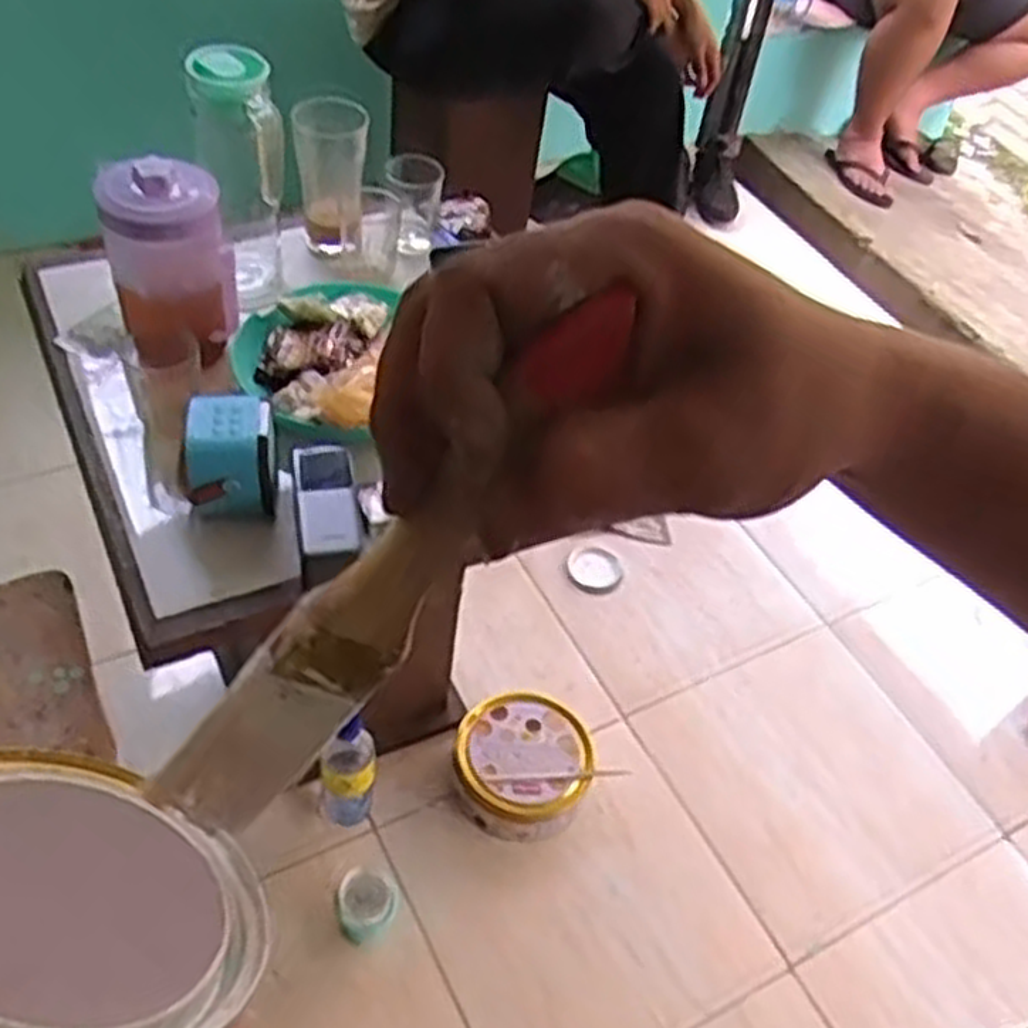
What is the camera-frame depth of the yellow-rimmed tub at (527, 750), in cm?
136.1
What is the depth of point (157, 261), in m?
0.92
